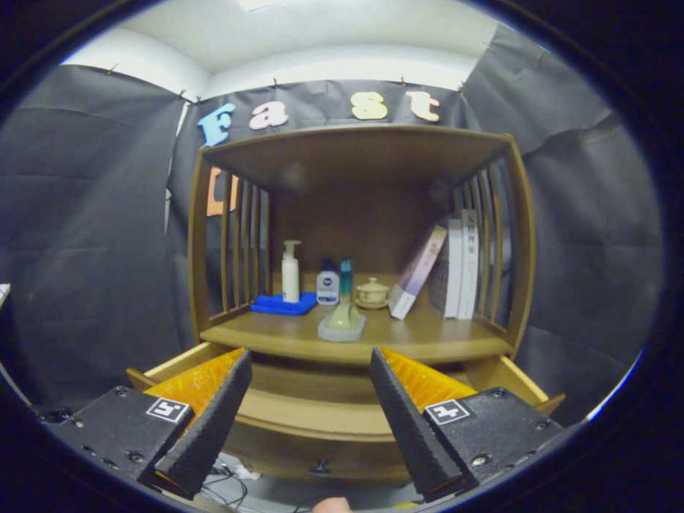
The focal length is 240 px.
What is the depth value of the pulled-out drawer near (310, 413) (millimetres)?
284 millimetres.
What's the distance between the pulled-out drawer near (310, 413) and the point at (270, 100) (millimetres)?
1559 millimetres.
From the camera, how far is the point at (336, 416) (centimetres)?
27.9 centimetres.
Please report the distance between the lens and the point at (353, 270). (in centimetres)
66.0 centimetres.
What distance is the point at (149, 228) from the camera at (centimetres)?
85.8 centimetres.
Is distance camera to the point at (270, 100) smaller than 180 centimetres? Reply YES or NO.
YES.
